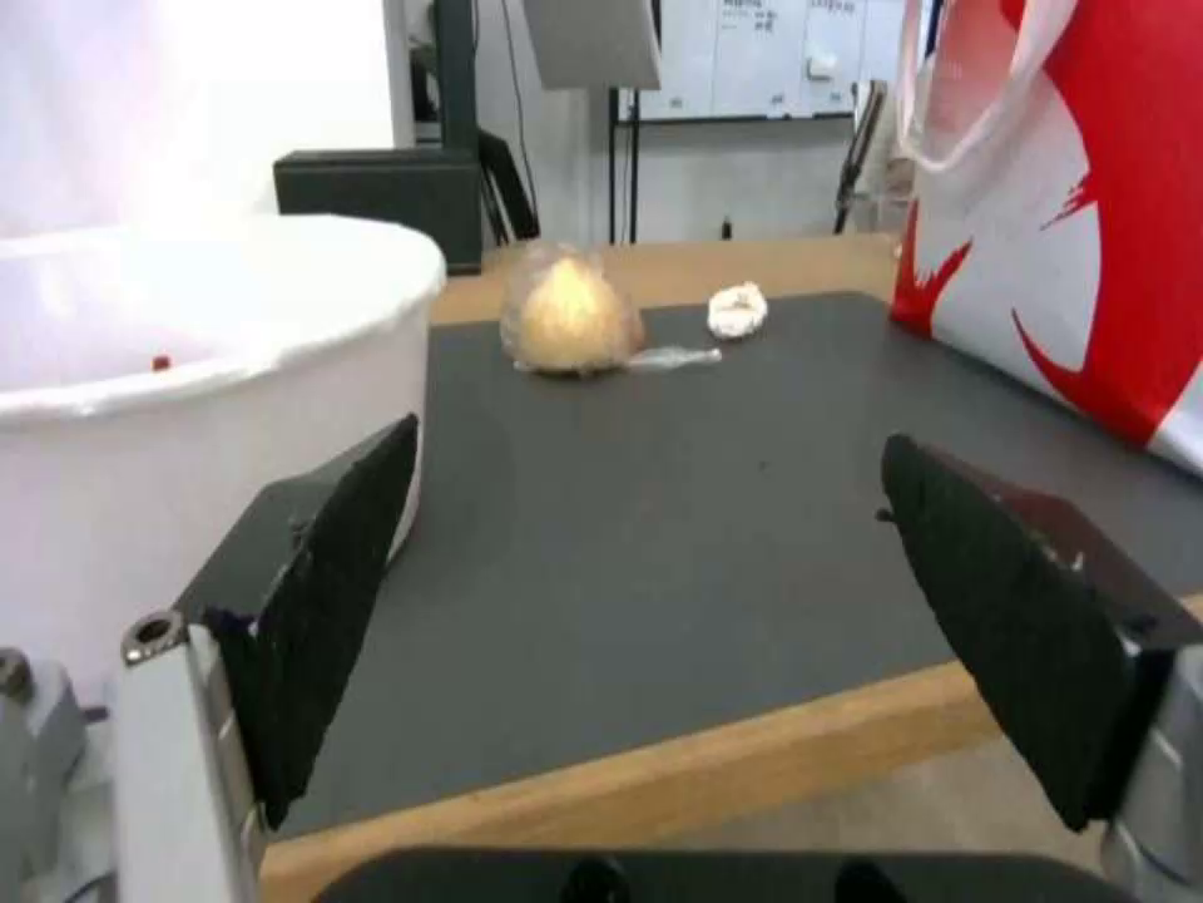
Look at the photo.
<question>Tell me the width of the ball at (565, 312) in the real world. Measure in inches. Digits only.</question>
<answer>3.7</answer>
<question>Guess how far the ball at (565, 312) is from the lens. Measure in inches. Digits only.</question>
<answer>16.5</answer>
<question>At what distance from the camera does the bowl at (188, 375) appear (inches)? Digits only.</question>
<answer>6.3</answer>
